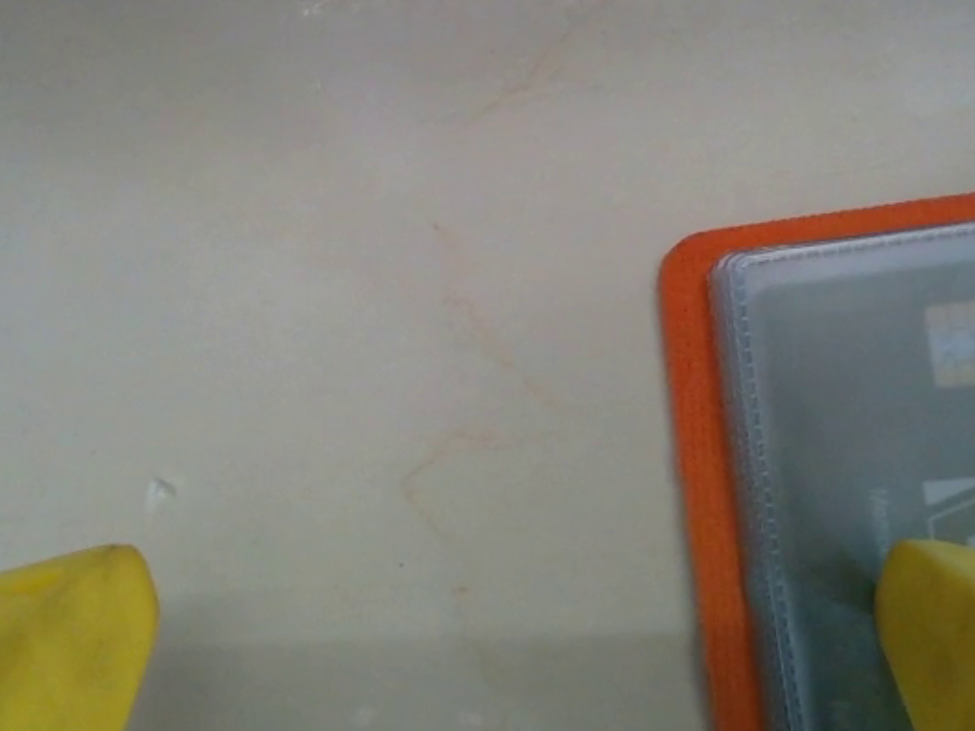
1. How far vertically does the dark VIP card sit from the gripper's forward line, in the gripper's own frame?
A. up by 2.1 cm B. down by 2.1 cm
A. up by 2.1 cm
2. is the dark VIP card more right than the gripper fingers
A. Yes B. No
A. Yes
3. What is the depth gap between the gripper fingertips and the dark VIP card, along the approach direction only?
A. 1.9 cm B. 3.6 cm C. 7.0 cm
A. 1.9 cm
